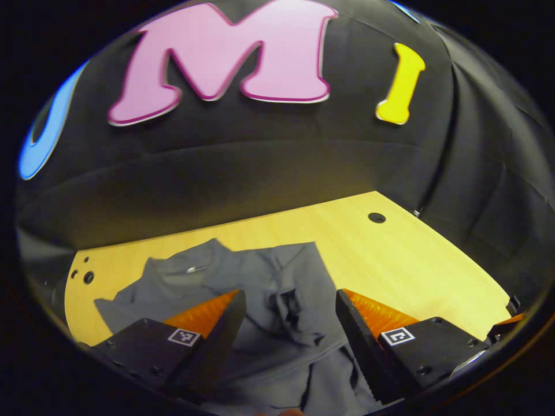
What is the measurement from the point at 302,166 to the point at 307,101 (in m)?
0.155

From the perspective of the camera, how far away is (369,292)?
25.9 cm

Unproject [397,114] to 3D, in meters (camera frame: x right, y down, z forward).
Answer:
(0.286, -0.265, 0.325)

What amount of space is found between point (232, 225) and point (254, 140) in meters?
0.248

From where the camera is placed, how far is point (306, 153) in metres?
0.346

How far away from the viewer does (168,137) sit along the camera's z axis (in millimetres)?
228

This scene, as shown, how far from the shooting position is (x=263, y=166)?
1.112ft

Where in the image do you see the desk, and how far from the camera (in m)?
(406,260), 0.306 m

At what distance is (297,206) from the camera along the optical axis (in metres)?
0.483

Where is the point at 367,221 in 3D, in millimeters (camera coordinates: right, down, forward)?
(233, 40, 440)

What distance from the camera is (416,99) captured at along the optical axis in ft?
0.974

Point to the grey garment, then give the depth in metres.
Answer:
(267, 306), 0.249 metres

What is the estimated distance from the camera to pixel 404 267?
29.0 centimetres

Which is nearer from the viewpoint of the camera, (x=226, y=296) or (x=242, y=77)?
(x=226, y=296)

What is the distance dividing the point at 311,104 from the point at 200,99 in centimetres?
17.7

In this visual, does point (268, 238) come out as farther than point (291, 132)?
Yes

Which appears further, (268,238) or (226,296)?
(268,238)

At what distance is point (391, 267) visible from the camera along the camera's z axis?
0.980 ft

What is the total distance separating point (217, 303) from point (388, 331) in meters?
0.109
